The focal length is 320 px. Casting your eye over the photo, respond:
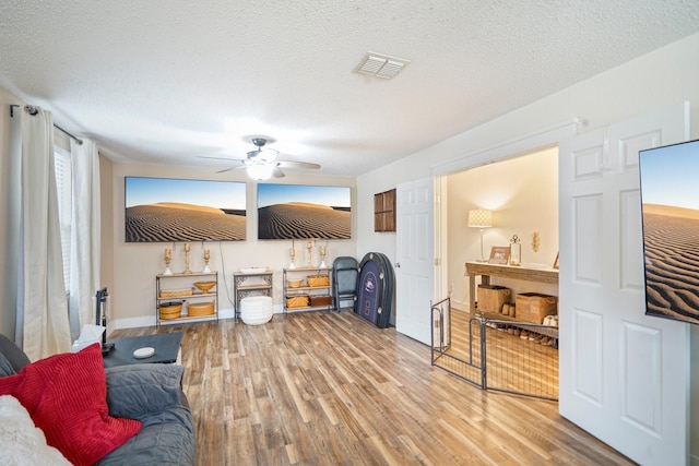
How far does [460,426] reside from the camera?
7.68 ft

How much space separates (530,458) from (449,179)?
4707 millimetres

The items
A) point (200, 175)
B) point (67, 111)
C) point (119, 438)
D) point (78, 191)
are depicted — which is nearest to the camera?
point (119, 438)

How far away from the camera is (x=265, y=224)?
5.59m

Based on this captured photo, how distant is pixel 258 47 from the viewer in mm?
1863

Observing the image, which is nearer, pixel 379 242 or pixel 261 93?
pixel 261 93

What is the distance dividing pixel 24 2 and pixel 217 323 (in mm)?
4402

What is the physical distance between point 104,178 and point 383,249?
4.17 m

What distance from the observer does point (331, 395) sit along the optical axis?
2.79m

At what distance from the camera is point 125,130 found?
11.0 feet

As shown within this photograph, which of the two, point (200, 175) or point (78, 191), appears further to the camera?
point (200, 175)

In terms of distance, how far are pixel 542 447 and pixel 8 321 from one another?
3.86 m

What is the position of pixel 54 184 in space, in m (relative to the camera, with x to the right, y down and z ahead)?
(-2.41, -0.39, 2.63)

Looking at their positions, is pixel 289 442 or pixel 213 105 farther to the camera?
pixel 213 105

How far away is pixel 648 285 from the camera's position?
1784 millimetres

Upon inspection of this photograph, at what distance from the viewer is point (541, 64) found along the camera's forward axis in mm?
2076

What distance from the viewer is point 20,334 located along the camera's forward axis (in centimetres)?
235

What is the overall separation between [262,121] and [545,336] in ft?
14.0

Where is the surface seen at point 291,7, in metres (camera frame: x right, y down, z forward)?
(-0.28, -1.07, 1.53)

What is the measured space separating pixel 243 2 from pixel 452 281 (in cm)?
547

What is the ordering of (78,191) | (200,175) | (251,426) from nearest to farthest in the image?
(251,426) → (78,191) → (200,175)

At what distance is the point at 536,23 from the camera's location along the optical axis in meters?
1.66

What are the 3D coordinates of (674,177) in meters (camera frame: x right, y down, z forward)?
(1.65, -0.28, 1.64)
